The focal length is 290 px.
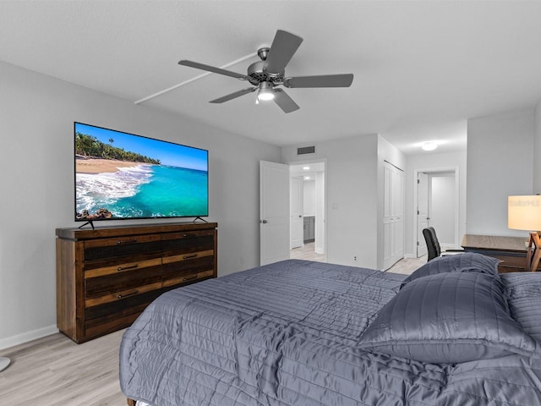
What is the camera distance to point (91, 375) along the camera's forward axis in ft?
6.95

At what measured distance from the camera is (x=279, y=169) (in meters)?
5.75

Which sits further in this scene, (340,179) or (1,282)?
(340,179)

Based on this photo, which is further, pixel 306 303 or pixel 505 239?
pixel 505 239

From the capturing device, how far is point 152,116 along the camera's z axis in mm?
3750

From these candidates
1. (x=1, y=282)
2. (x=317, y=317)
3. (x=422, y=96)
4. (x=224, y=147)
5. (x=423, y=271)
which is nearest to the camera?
(x=317, y=317)

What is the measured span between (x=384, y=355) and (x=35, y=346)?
3.02 metres

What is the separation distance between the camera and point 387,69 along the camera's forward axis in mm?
2645

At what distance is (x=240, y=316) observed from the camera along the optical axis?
4.76 feet

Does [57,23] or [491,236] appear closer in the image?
[57,23]

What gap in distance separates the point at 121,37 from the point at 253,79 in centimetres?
103

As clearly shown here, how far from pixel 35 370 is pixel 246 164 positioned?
12.7 ft

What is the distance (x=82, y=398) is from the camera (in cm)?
187

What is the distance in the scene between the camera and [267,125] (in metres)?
4.51

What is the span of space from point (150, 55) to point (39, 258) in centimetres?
216

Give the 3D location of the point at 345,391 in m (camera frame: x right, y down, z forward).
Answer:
(0.27, 0.68, 1.04)

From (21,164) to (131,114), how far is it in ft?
4.19

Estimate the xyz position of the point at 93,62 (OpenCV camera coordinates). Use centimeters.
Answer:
(-156, -124, 252)

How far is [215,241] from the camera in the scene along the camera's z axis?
3.87 m

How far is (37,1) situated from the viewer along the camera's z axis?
70.0 inches

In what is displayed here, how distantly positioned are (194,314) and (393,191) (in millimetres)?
5389

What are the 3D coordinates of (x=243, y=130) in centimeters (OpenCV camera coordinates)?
(-46, -121, 479)

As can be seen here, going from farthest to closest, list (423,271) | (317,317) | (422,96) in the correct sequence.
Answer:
(422,96)
(423,271)
(317,317)
